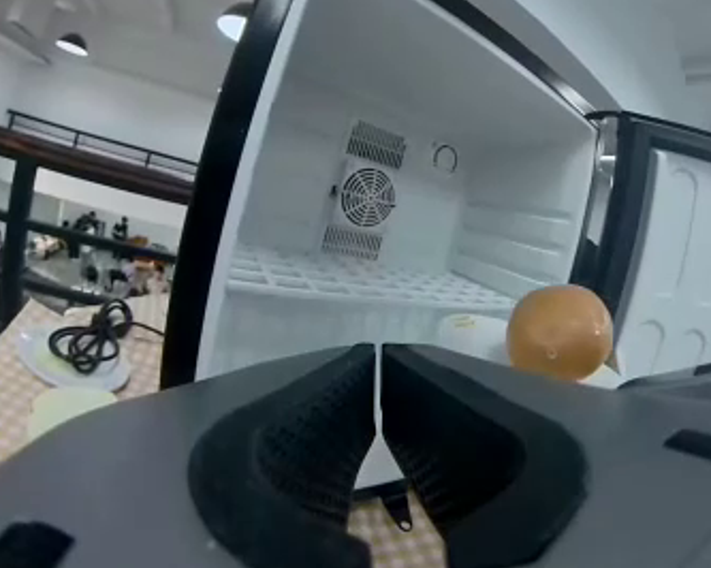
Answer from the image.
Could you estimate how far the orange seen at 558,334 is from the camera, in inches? 7.7 inches
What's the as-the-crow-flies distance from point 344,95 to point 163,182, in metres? 0.698 metres
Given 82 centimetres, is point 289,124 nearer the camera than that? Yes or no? Yes
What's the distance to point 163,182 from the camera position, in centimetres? 81.6 centimetres
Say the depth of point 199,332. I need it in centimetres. 19.6 centimetres
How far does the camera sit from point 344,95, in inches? 14.5 inches
